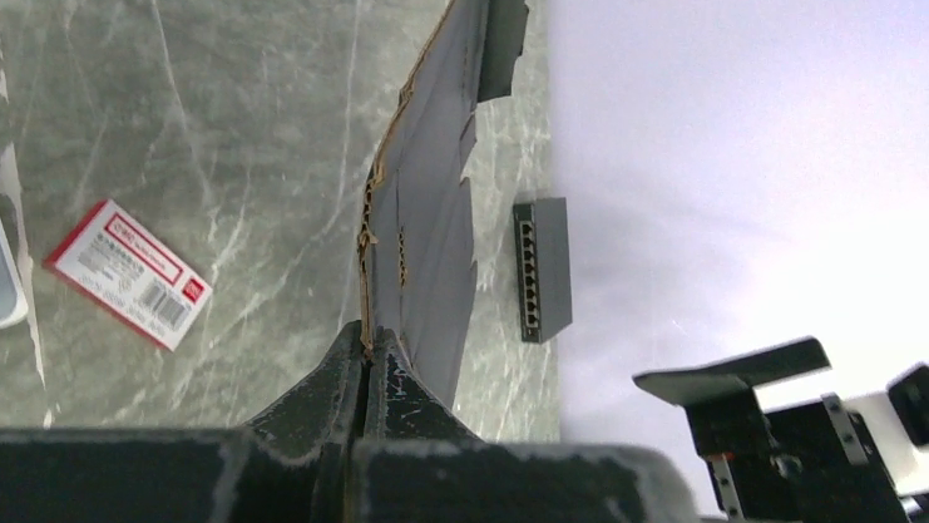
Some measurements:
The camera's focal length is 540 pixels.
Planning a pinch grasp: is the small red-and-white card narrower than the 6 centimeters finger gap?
yes
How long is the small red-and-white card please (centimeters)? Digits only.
6.9
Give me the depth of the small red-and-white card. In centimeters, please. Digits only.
24.0
